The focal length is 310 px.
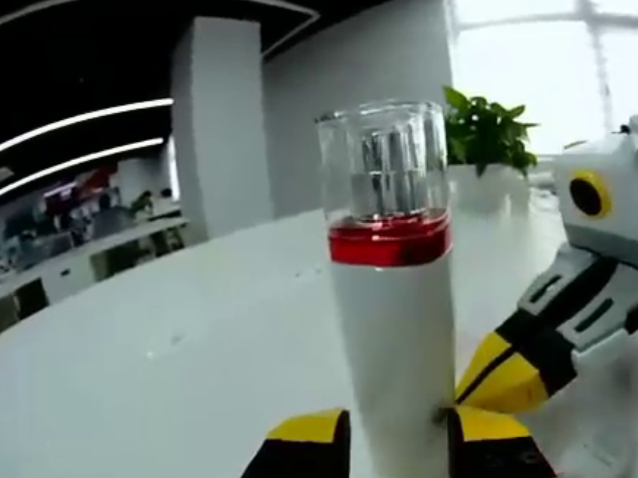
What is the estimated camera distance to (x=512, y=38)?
1622 millimetres

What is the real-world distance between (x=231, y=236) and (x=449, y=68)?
7.054 feet

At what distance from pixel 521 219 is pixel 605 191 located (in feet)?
2.02

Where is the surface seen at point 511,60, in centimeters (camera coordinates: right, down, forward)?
(130.2, -137.7, 169.4)

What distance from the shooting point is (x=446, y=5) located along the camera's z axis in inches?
74.17

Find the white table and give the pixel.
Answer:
(126, 396)

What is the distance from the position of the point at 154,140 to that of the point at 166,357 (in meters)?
5.42

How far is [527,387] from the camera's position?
107mm

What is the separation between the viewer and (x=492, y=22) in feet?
5.55

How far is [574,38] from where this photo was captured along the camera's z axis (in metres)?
1.28

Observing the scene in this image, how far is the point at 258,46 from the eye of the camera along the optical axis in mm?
2641

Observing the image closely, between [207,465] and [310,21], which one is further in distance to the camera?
[310,21]

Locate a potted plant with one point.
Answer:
[486, 132]

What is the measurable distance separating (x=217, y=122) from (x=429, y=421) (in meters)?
2.82

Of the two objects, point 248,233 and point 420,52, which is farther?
point 420,52

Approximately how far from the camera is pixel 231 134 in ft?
8.59

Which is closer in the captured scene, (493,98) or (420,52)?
(493,98)

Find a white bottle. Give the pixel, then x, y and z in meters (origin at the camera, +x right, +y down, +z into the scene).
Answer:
[390, 323], at (0.022, 0.026, 0.092)

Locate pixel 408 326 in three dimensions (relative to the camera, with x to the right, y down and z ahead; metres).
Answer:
(0.028, 0.027, 0.092)

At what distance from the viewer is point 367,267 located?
0.09 m
